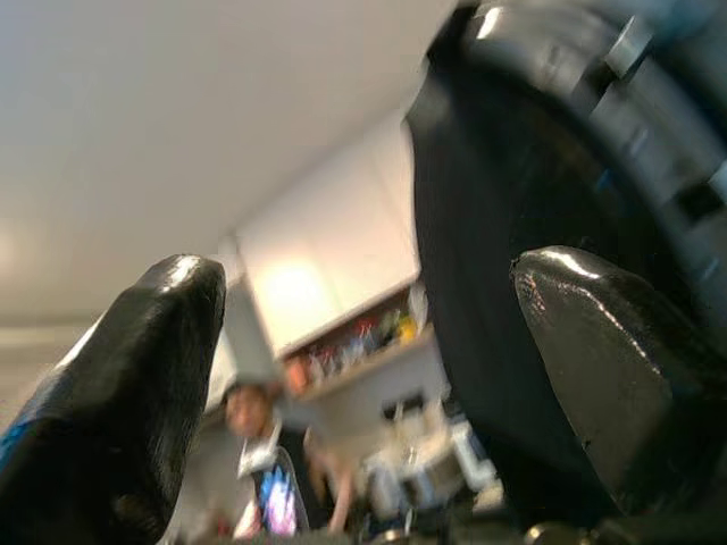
Distance of the surface at x=545, y=270 from the lens, in inches?

about 3.4 in

What's the depth to the surface at x=579, y=286, in inches?

about 3.0 in

How far is the surface at x=569, y=277 from me, looking through this camera, in inches?

about 3.1 in

Pick the nearer of the surface at x=638, y=59 and the surface at x=563, y=403.

the surface at x=563, y=403

is the surface at x=578, y=403 further away than 5.3 in from cam
Return a boolean.

false

What's the depth of the surface at x=628, y=344 in this frame, in inches?

about 2.6 in

